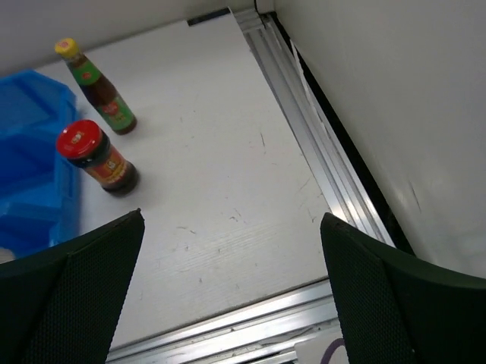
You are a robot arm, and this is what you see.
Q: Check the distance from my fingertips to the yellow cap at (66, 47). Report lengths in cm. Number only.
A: 44.7
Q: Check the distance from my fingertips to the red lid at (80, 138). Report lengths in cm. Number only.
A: 36.4
